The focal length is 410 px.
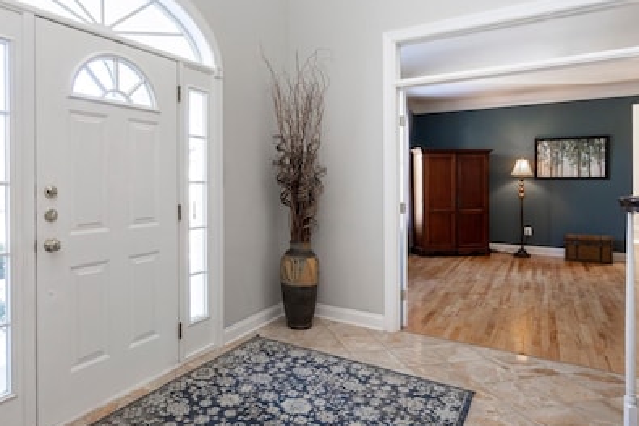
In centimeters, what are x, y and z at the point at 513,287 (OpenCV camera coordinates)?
(224, 85, 489)

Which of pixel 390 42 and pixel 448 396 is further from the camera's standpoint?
pixel 390 42

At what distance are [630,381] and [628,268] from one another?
43 centimetres

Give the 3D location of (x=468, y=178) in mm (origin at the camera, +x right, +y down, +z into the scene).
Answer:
(2486, -593, 6973)

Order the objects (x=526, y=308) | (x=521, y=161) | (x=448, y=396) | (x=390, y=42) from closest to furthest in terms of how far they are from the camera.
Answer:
(x=448, y=396), (x=390, y=42), (x=526, y=308), (x=521, y=161)

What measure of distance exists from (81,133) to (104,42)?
1.72 ft

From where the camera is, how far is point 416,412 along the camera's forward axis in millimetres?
2202

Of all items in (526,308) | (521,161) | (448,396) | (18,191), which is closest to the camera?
(18,191)

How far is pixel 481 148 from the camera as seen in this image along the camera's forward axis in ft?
23.6

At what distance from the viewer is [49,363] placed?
199 centimetres

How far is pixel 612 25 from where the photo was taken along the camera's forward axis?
13.1 feet

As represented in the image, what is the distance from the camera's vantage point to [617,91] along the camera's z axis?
6298 mm

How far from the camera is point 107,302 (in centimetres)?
225

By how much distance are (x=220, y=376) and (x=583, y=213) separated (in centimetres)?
640

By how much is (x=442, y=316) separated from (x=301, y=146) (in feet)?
6.52

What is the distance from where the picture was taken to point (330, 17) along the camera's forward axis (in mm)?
3459

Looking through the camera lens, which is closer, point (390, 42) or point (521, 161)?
point (390, 42)

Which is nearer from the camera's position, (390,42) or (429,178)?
(390,42)

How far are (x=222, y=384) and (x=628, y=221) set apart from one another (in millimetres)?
2196

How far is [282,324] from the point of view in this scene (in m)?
3.52

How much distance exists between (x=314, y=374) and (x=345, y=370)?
0.21 m

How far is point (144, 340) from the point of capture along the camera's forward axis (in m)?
2.48

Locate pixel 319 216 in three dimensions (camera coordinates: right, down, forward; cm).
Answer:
(-1, 2, 362)
